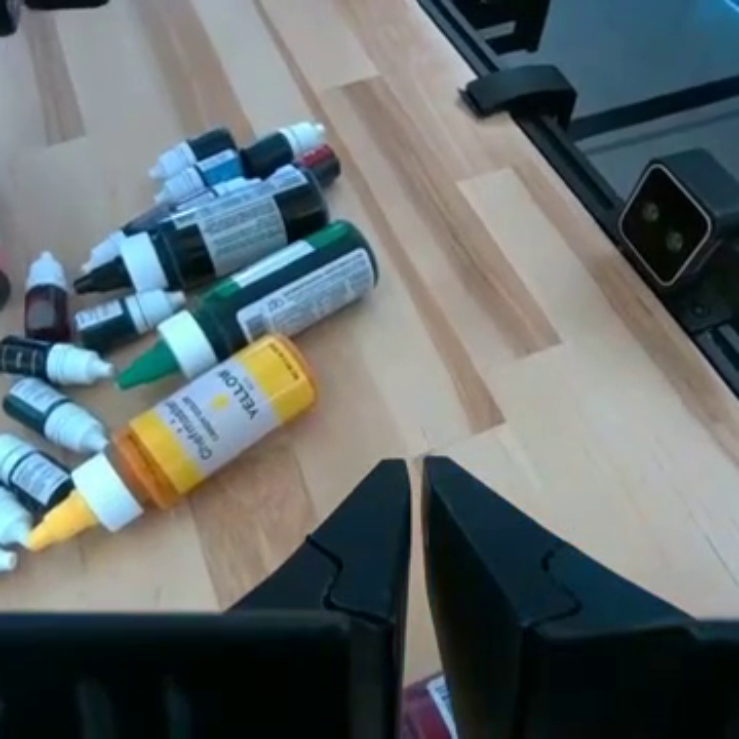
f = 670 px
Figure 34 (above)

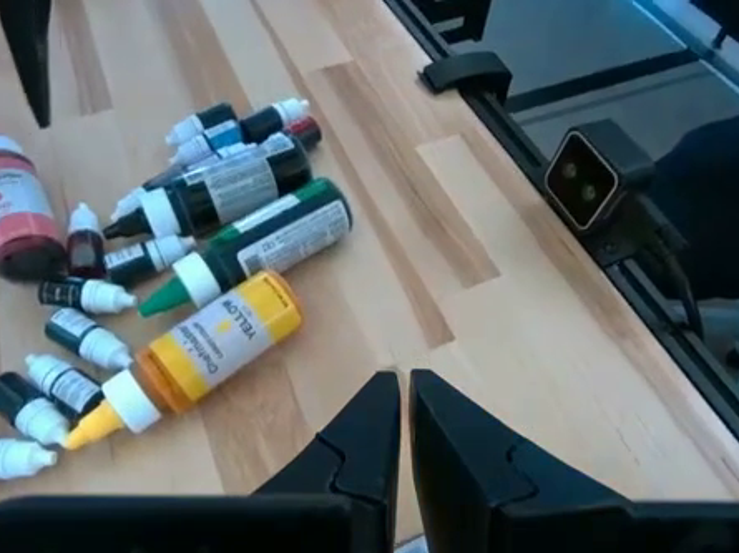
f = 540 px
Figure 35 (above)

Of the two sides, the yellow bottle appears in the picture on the left.
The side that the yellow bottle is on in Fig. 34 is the left.
